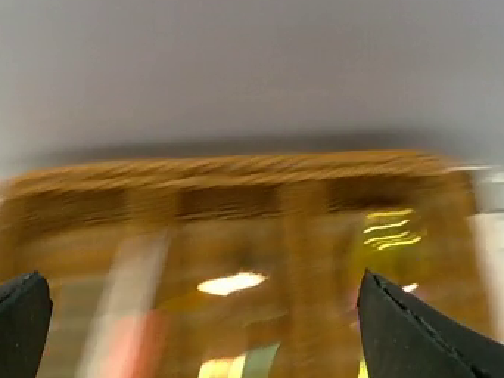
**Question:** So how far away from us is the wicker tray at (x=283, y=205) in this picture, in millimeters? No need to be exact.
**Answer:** 371 millimeters

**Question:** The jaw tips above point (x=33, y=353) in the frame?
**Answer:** yes

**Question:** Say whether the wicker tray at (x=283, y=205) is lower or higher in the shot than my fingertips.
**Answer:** higher

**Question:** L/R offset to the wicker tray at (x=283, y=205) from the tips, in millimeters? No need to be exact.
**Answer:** 41 millimeters to the right

